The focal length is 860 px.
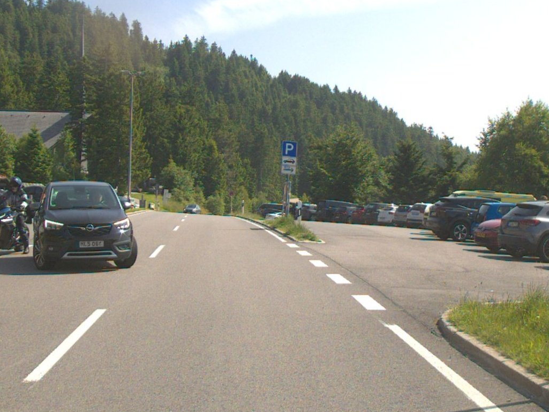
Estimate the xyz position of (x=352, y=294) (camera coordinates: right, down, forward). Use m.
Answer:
(1.13, 1.22, 12.61)

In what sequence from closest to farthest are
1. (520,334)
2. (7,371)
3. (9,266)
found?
1. (7,371)
2. (520,334)
3. (9,266)

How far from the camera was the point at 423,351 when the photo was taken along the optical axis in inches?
323

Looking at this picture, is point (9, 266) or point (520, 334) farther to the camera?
point (9, 266)

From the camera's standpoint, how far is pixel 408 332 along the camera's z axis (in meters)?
9.26

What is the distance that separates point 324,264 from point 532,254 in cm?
961

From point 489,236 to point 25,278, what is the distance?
15392mm

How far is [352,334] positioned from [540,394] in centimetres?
278

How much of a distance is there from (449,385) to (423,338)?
1972mm

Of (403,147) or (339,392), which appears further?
(403,147)

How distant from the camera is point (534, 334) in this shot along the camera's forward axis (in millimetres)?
7848

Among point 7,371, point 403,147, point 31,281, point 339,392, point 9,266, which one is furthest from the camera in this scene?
point 403,147

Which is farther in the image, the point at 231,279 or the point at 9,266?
the point at 9,266

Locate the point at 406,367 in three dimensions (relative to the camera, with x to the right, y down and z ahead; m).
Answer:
(1.14, 1.33, 7.50)

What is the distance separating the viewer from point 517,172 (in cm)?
5796

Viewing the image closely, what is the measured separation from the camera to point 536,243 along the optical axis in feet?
73.9

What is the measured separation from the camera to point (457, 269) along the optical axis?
57.2 ft

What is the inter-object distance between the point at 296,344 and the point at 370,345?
74 centimetres

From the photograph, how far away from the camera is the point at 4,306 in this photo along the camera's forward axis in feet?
37.0

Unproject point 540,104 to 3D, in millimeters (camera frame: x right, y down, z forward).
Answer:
(18416, -6718, 59909)

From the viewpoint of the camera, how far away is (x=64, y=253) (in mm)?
15511

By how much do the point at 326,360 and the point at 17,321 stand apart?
3996mm

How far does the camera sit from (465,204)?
32.1m
